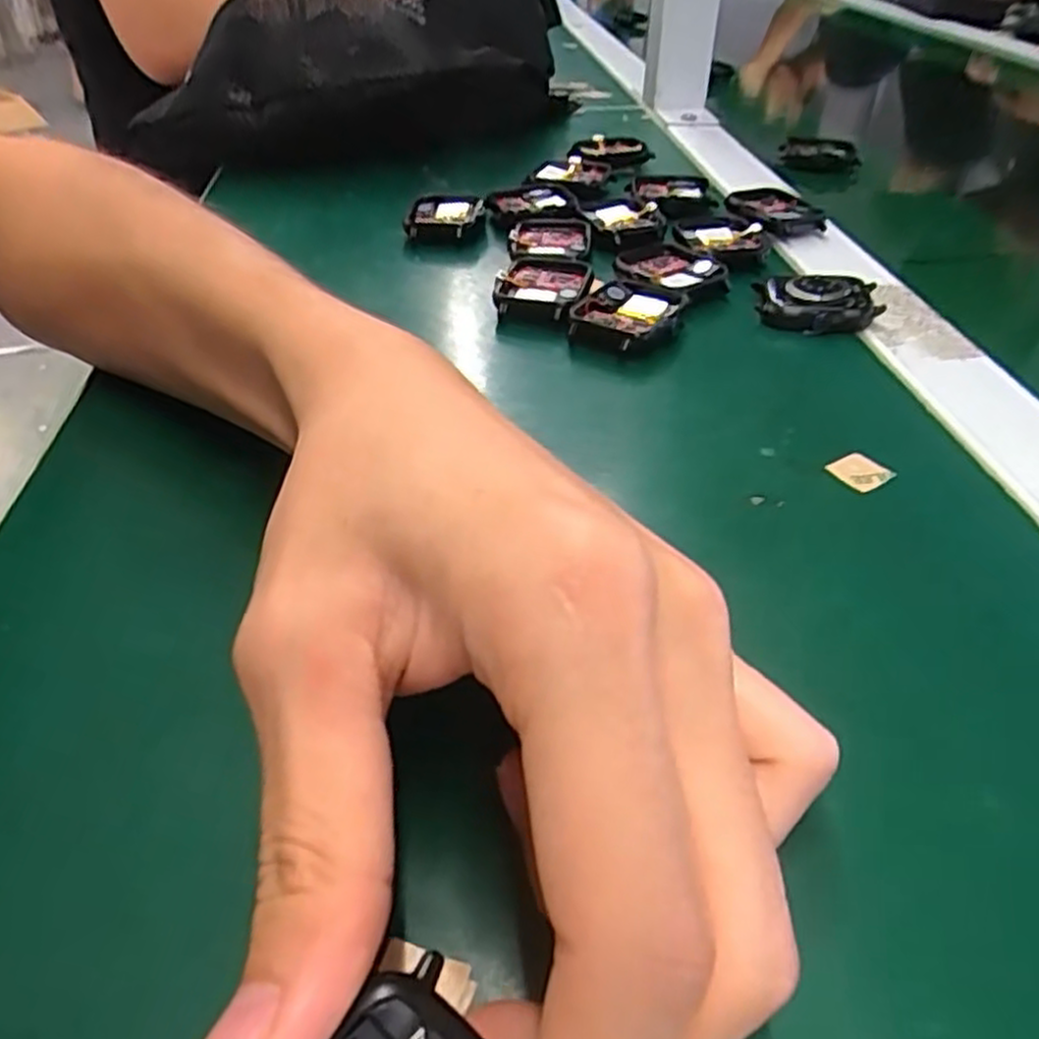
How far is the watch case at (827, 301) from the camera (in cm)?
31.5
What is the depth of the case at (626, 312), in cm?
30.6
